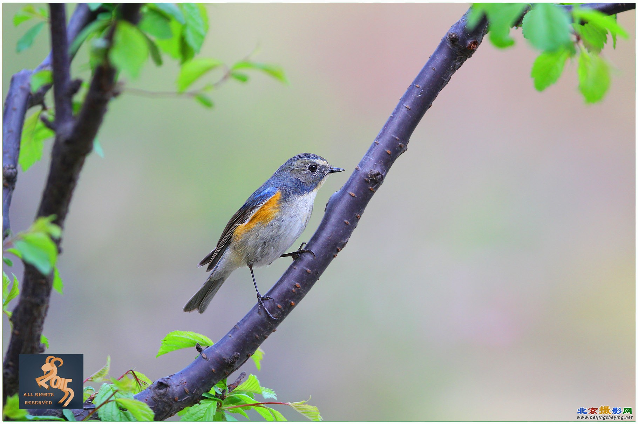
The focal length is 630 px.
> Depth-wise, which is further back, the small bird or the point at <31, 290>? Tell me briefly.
The small bird is further.
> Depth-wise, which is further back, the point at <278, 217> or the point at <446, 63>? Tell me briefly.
The point at <278, 217> is further.
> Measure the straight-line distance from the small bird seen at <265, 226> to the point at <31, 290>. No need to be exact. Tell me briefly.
I get 17 cm.
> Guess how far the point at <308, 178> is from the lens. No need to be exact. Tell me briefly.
Depth: 39 cm.
